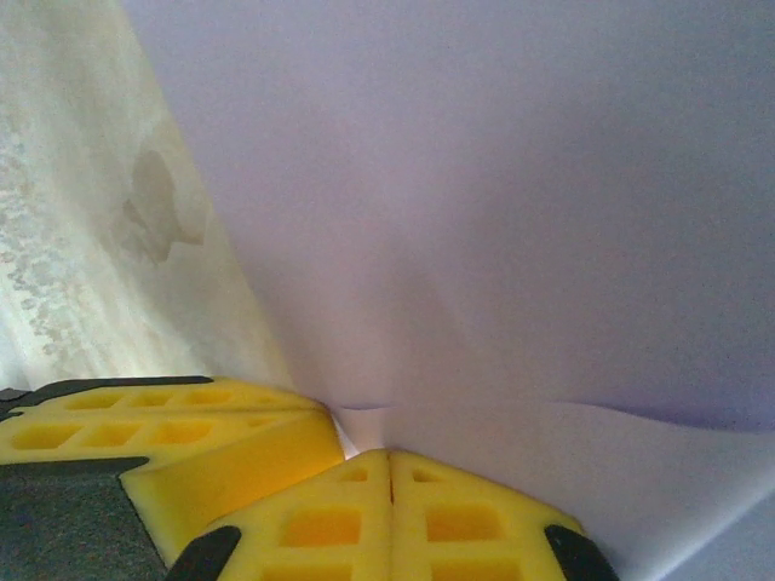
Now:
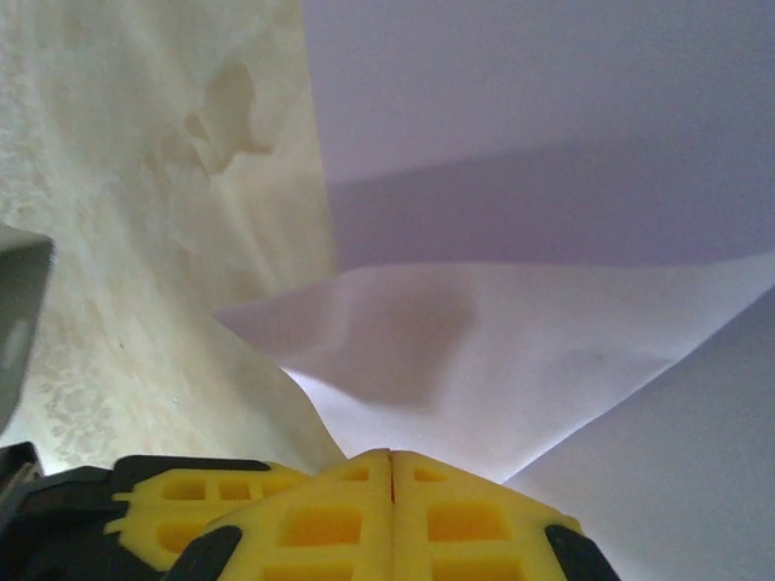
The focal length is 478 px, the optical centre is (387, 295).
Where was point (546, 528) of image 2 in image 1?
on the gripper
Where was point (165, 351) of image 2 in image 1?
hidden
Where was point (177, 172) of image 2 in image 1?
[129, 255]
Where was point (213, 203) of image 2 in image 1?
[165, 288]
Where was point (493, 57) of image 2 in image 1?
[380, 153]
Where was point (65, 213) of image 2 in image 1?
[52, 287]
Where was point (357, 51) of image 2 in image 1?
[252, 142]
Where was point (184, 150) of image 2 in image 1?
[129, 235]
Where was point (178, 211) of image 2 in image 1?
[138, 292]
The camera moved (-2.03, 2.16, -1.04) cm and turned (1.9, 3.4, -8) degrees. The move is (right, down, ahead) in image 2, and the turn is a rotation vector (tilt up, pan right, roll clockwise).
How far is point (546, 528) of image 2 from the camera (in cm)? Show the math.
Match in image 1: it moves with the camera, so can't triangulate
Depth by eye ~ 6.3 cm
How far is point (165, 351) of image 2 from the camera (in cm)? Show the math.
Match in image 1: hidden, so can't triangulate
Depth by eye ~ 20.5 cm
